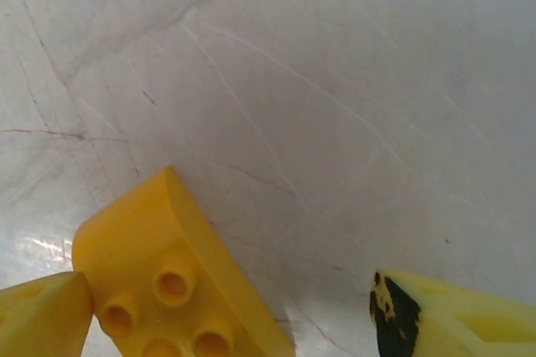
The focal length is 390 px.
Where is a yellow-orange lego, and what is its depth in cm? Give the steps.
Position in the image: (183, 314)
Endpoints: (115, 343), (235, 261)
Size in pixels = √((235 - 115)² + (343 - 261)²) = 145 px
True size ≈ 3.6 cm
Depth = focal length × true size / size in pixels = 390 × 3.6 / 145 = 9.7 cm
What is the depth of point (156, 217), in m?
0.092
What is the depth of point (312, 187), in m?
0.102
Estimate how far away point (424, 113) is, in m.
0.096
